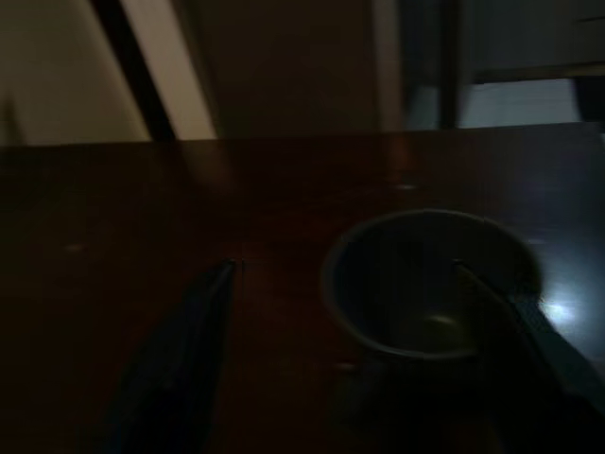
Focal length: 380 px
<question>Determine whether point [292, 353] or point [556, 218] is closer to the camera. Answer in a sentence.</question>
<answer>In this photo, of point [292, 353] and point [556, 218], the one closer to the camera is point [292, 353].</answer>
<question>If you measured from the camera, would point [570, 250] or point [208, 77] be closer? Answer in a sentence.</question>
<answer>Looking at point [570, 250] and point [208, 77], what sits nearer the lens is point [570, 250].</answer>
<question>From this vantage point, how far off is point [464, 288] in cm? Answer in a sentence.</question>
<answer>From the viewpoint of this photo, point [464, 288] is 10 centimeters away.</answer>
<question>How far off is point [172, 16] from whoever took this picture in cm? Answer in a sentence.</question>
<answer>Point [172, 16] sits 83 centimeters from the camera.</answer>
<question>camera to point [459, 223] distance pls
Give it in cm. Answer in a sentence.</question>
<answer>From the viewpoint of this photo, point [459, 223] is 19 centimeters away.</answer>
